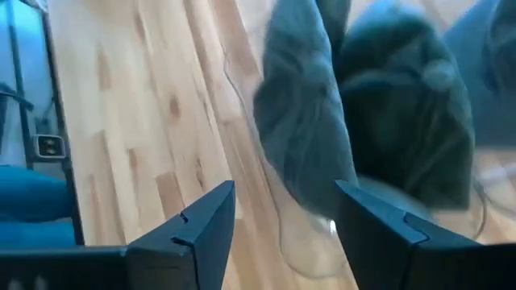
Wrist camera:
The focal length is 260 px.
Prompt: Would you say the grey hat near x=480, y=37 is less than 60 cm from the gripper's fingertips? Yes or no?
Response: Yes.

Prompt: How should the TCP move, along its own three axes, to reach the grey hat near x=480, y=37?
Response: 18.5 cm to the right, 6.6 cm up, 15.3 cm forward.

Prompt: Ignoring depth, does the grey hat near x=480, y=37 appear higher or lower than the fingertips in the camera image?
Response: Higher.

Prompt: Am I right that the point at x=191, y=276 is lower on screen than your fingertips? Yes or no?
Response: Yes.

